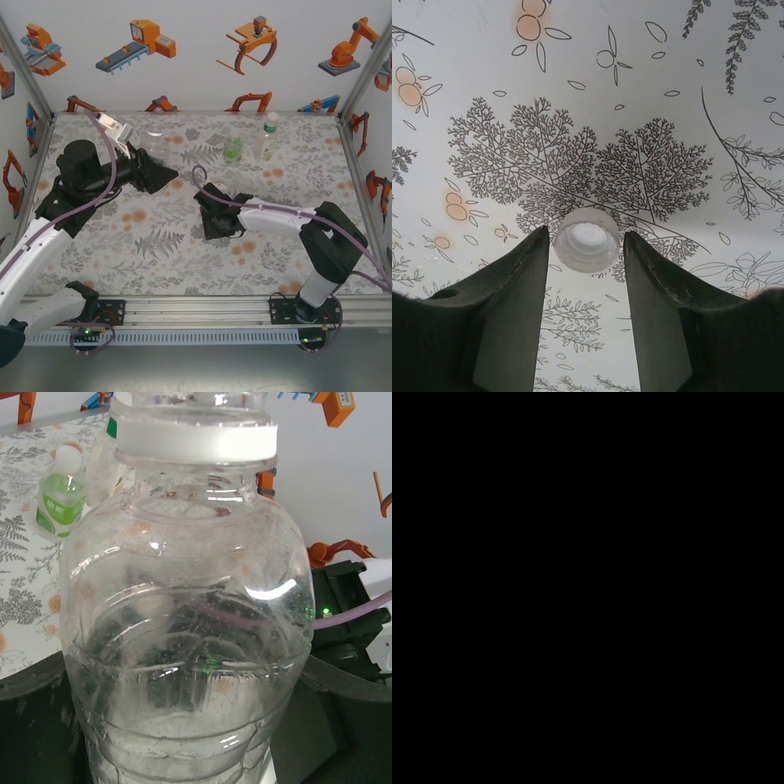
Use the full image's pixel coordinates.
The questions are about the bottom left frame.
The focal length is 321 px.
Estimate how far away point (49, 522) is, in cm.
48.1
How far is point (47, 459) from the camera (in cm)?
60.7
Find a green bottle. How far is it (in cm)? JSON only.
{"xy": [60, 502], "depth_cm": 44.8}
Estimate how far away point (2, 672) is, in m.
0.40
